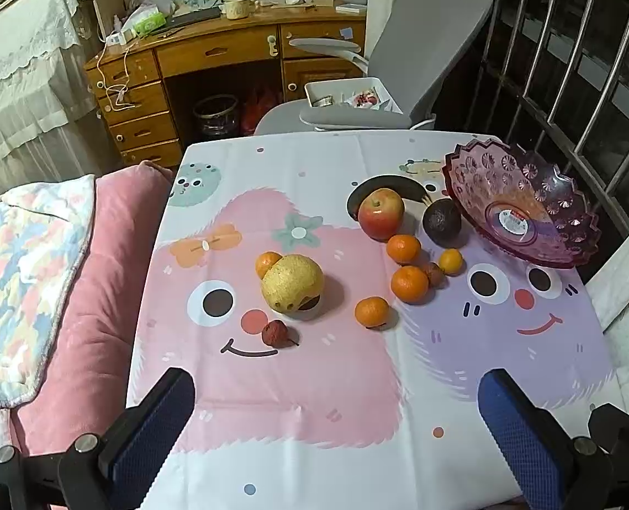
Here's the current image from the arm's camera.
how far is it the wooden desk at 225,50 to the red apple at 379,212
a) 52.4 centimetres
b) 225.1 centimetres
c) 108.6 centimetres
c)
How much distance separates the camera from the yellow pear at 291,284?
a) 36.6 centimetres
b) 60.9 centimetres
a)
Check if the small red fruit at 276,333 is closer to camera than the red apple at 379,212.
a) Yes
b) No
a)
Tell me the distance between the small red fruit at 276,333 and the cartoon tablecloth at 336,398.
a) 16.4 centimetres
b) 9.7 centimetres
b)
